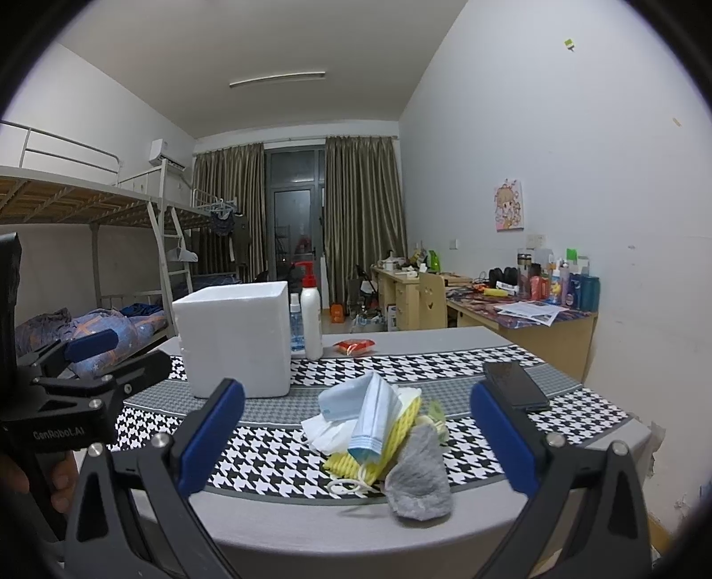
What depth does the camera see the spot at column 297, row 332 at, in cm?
That's 59.9 cm.
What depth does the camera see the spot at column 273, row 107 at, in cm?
That's 302.1 cm.
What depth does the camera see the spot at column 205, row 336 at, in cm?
That's 36.0 cm.
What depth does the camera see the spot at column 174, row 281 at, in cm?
That's 311.4 cm.
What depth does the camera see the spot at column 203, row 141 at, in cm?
That's 347.9 cm.
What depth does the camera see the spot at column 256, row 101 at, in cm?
That's 278.4 cm.
